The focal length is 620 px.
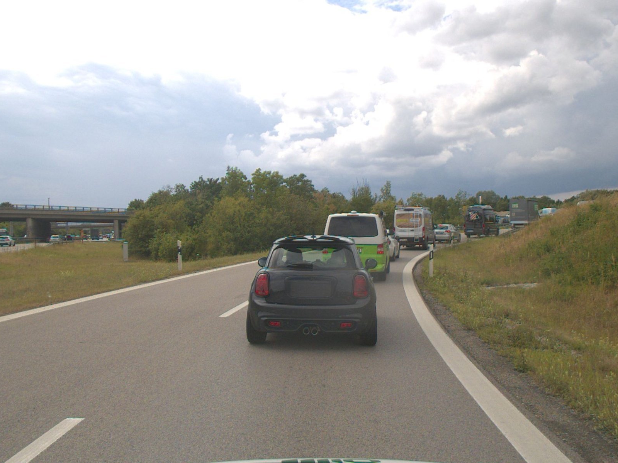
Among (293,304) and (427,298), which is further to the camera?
(427,298)

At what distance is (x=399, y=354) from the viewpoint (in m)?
7.80

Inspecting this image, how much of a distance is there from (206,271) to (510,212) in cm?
5867

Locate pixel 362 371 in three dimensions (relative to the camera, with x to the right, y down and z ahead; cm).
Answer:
(59, 146, 684)

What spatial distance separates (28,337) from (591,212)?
890 inches

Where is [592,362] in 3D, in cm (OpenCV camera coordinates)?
(321, 141, 713)

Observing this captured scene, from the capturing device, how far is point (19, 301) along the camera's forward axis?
12.9 metres

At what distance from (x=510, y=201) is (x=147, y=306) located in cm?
6752

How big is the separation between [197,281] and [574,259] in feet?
33.7

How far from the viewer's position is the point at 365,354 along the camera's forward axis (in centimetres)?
768

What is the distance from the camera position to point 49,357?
727 centimetres

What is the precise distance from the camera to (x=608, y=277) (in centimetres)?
1425

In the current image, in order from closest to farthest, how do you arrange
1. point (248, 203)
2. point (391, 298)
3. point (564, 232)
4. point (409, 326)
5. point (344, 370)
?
point (344, 370) → point (409, 326) → point (391, 298) → point (564, 232) → point (248, 203)

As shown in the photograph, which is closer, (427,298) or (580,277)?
(427,298)

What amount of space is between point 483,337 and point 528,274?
31.6 ft

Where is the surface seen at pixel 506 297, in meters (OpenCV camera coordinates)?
(4.47, 1.42, 14.19)

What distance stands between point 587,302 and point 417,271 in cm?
938

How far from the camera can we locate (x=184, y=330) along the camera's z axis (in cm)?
937

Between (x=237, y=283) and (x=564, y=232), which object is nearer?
(x=237, y=283)

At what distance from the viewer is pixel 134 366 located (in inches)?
274

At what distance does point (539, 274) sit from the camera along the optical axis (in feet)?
58.9

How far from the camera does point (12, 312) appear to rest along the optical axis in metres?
11.0

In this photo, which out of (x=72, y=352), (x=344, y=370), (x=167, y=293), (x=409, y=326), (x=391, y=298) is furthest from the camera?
(x=167, y=293)
